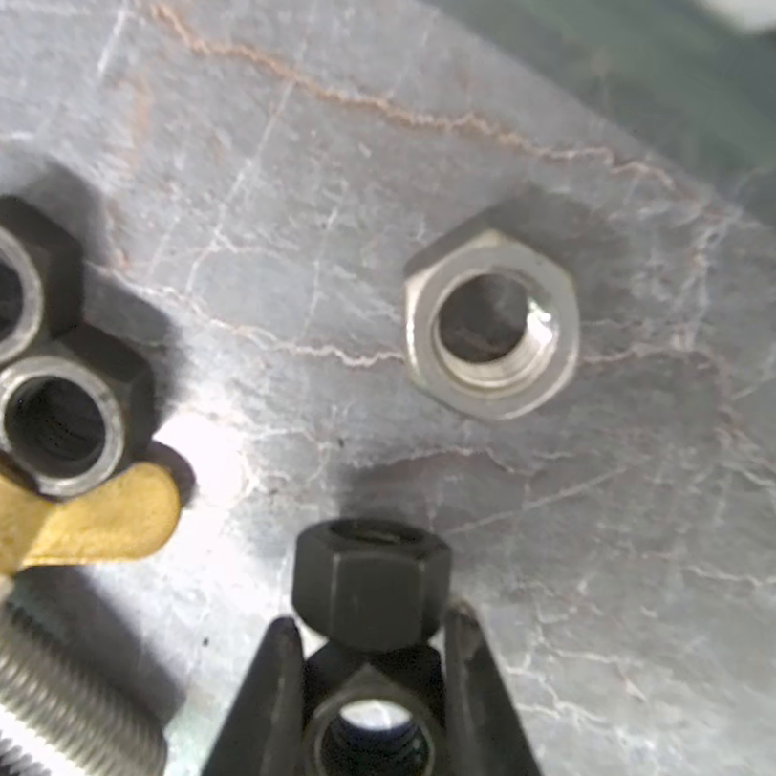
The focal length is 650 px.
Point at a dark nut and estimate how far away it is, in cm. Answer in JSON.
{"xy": [369, 589], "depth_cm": 8.8}
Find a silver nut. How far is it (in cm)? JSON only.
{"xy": [490, 374], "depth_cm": 9.5}
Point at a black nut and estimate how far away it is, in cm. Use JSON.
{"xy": [376, 740], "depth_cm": 9.1}
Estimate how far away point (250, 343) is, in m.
0.102
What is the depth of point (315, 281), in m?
0.099
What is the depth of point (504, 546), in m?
0.108
